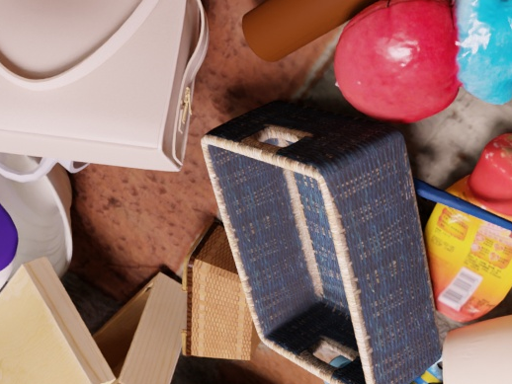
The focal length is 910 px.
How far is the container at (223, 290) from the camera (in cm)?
76.7
